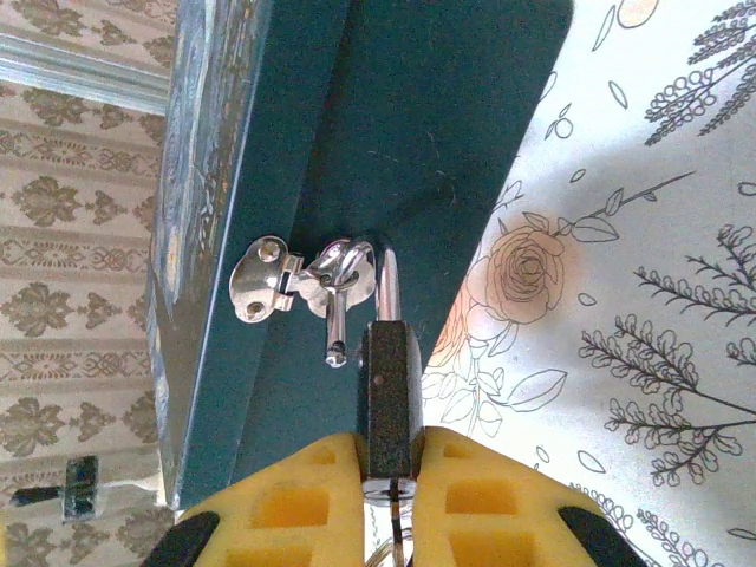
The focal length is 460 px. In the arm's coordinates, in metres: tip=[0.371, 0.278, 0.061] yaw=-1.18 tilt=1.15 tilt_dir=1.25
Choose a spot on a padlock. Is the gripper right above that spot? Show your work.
Padlock: pixel (391, 396)
Spot straight below the gripper: (540, 439)
Gap right in the picture: about 0.006 m (measured parallel to the ground, though from here the point appears left of the landing spot)
Gap up in the picture: about 0.013 m
Picture right, in the arm's axes = (cos(yaw), sin(yaw)) = (cos(-1.18), sin(-1.18)) = (0.381, -0.925)
Picture up, in the arm's axes = (-sin(yaw), cos(yaw)) = (0.925, 0.381)
Move = gap right * picture right + gap up * picture up = 0.006 * (0.381, -0.925) + 0.013 * (0.925, 0.381) = (0.014, -0.001) m
New position = tip + move = (0.371, 0.278) + (0.014, -0.001) = (0.385, 0.277) m
Distance to move = sqrt(0.014^2 + (-0.001)^2) = 0.014 m
Lined up (within 0.02 m)? 0.014 < 0.02, so yes
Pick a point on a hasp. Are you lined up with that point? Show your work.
Hasp: pixel (278, 281)
Spot straight below the gripper: (540, 439)
Gap right in the picture: about -0.017 m
Gap up in the picture: about 0.038 m
Picture right, in the arm's axes = (cos(yaw), sin(yaw)) = (cos(-1.18), sin(-1.18)) = (0.381, -0.925)
Picture up, in the arm's axes = (-sin(yaw), cos(yaw)) = (0.925, 0.381)
Move = gap right * picture right + gap up * picture up = -0.017 * (0.381, -0.925) + 0.038 * (0.925, 0.381) = (0.029, 0.030) m
New position = tip + move = (0.371, 0.278) + (0.029, 0.030) = (0.400, 0.308) m
Distance to move = sqrt(0.029^2 + 0.030^2) = 0.042 m
Lined up (within 0.02 m)? 0.042 >= 0.02, so no
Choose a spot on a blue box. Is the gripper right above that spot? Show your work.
Blue box: pixel (455, 113)
Spot straight below the gripper: (540, 439)
Gap right in the picture: about 0.007 m (measured parallel to the ground, though from here the point appears left of the landing spot)
Gap up in the picture: about 0.078 m
Picture right, in the arm's axes = (cos(yaw), sin(yaw)) = (cos(-1.18), sin(-1.18)) = (0.381, -0.925)
Picture up, in the arm's axes = (-sin(yaw), cos(yaw)) = (0.925, 0.381)
Move = gap right * picture right + gap up * picture up = 0.007 * (0.381, -0.925) + 0.078 * (0.925, 0.381) = (0.075, 0.023) m
New position = tip + move = (0.371, 0.278) + (0.075, 0.023) = (0.446, 0.301) m
Distance to move = sqrt(0.075^2 + 0.023^2) = 0.078 m
Lined up (within 0.02 m)? 0.078 >= 0.02, so no
